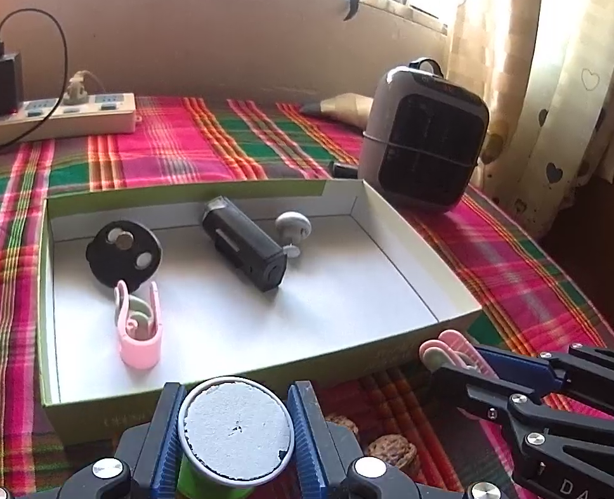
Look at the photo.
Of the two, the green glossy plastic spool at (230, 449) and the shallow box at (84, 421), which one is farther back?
The shallow box.
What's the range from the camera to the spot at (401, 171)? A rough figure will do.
35 centimetres.
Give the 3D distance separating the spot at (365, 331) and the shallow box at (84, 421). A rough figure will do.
16 centimetres.
